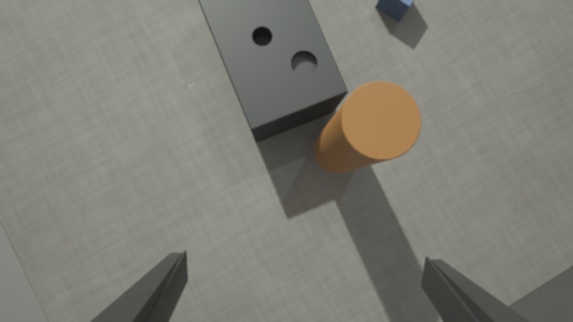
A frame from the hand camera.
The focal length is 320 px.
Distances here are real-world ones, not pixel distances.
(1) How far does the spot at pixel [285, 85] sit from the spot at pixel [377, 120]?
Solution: ~5 cm
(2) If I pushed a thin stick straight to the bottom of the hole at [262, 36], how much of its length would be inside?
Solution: ~1 cm
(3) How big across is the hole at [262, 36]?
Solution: ~1 cm
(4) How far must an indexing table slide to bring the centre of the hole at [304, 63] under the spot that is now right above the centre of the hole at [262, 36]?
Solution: ~2 cm
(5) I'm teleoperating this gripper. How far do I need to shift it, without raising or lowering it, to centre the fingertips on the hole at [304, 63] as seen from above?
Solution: ~8 cm
